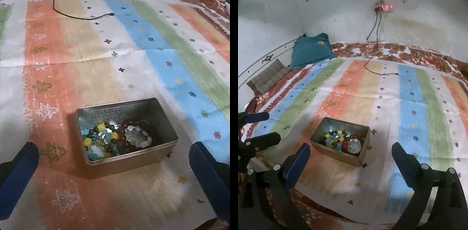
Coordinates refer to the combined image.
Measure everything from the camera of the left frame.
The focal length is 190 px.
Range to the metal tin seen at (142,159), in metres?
Maybe 0.267 m.

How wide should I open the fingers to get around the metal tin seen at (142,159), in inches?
Somewhere near 5.9 in.

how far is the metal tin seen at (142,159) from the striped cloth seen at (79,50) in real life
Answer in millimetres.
Around 325 mm, point to point.

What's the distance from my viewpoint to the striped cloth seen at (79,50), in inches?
Somewhere near 18.7 in.

